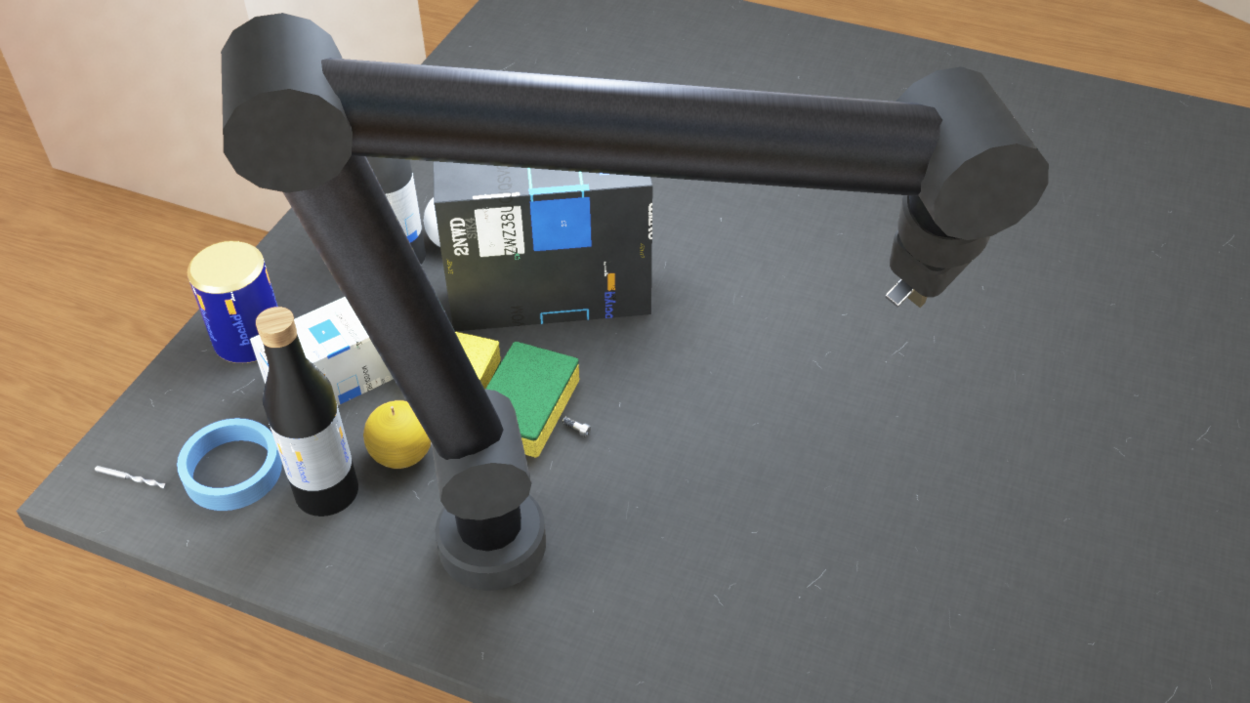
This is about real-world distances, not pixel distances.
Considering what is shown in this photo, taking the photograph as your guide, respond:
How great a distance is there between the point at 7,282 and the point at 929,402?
1911 millimetres

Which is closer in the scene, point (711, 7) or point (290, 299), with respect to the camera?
point (290, 299)

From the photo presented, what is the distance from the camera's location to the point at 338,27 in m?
2.37

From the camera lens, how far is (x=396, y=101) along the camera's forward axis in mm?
734

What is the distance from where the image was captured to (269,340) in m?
1.01

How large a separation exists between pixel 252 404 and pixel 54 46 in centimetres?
146.0

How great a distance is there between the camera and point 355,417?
1.24 meters

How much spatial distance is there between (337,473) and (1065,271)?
0.81 metres

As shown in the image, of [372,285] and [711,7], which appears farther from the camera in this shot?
[711,7]

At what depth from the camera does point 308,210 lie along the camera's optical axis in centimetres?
78.9

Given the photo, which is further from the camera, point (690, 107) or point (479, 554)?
point (479, 554)

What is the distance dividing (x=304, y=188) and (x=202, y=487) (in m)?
0.50

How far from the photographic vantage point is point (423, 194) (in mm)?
1476

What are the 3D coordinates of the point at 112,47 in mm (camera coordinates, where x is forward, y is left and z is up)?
(2302, 943, 560)

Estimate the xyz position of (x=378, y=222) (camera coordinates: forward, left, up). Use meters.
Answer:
(0.815, 0.161, 0.084)

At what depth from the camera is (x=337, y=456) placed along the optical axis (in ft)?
3.67

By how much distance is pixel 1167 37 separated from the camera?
2.96m

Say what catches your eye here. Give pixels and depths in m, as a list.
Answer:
- box [542,244]: 1.247 m
